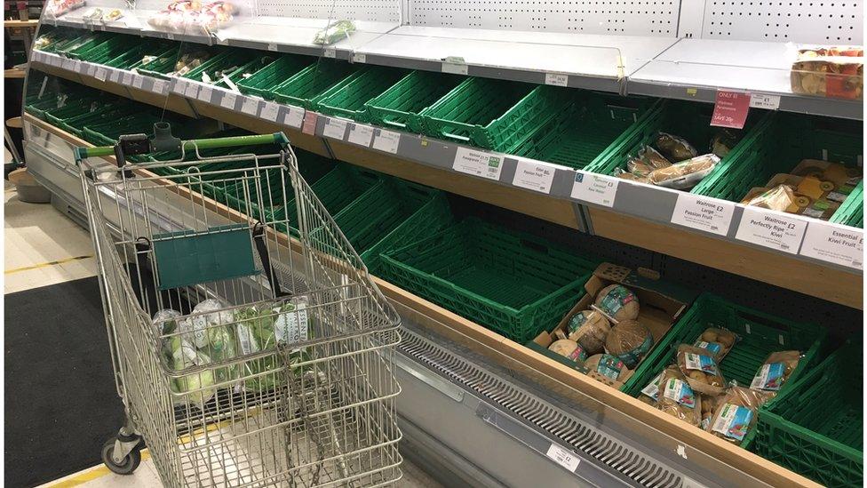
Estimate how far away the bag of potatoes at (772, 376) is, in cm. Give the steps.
Edges: (799, 351), (760, 401)
Real span ≈ 16.8 cm
Span in pixels = √((799 - 760)² + (401 - 351)²) = 63 px
Focal length ≈ 670 px
Distance from the camera = focal length · real span / span in pixels = 670 · 16.8 / 63 = 178.7 cm
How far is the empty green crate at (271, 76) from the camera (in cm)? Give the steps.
Edges: (244, 94), (307, 56)
Real span ≈ 34.4 cm
Span in pixels = √((307 - 244)² + (94 - 56)²) = 74 px
Distance from the camera = focal length · real span / span in pixels = 670 · 34.4 / 74 = 311.5 cm
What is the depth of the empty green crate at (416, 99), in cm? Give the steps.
Edges: (363, 118), (463, 77)
Real span ≈ 39.2 cm
Span in pixels = √((463 - 363)² + (118 - 77)²) = 108 px
Distance from the camera = focal length · real span / span in pixels = 670 · 39.2 / 108 = 243.2 cm
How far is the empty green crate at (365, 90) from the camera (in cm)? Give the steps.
Edges: (313, 101), (405, 73)
Real span ≈ 38.6 cm
Span in pixels = √((405 - 313)² + (101 - 73)²) = 96 px
Distance from the camera = focal length · real span / span in pixels = 670 · 38.6 / 96 = 269.4 cm
